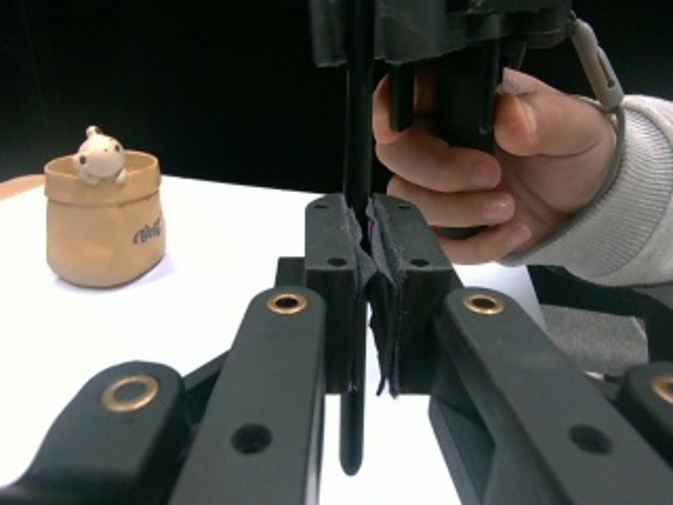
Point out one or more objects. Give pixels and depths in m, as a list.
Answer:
- rod [358, 127]: 0.102 m

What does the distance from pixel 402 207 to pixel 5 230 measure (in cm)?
41.0

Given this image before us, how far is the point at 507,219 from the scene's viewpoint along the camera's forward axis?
0.190 metres

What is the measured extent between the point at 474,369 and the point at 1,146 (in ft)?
5.120

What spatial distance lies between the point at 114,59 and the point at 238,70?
0.350 m

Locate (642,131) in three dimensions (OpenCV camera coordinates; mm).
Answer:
(141, -56, 212)

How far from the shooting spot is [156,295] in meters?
0.311

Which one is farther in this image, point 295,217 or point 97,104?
point 97,104

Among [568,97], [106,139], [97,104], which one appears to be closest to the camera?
[568,97]

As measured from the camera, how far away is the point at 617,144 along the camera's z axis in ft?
0.663

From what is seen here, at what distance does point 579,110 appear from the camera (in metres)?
0.176

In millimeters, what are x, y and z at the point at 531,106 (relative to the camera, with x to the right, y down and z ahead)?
(66, -50, 156)

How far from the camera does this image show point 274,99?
0.863 m

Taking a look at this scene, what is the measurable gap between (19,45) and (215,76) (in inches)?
24.79

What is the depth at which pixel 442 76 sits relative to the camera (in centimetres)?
18.1

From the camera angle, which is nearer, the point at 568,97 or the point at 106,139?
the point at 568,97

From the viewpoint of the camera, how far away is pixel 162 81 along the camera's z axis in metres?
0.967

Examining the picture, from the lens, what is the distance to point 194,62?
0.916 m
